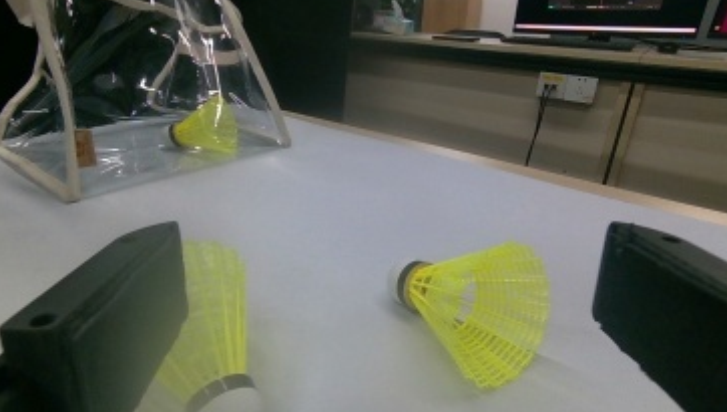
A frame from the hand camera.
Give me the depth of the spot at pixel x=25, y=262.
The depth is 10.7 in.

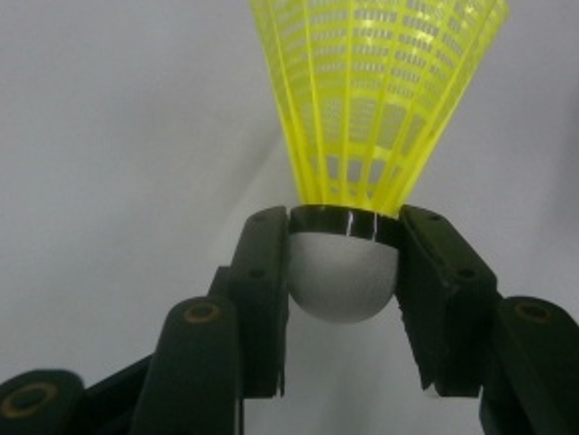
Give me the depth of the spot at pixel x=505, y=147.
The depth is 7.9 in.

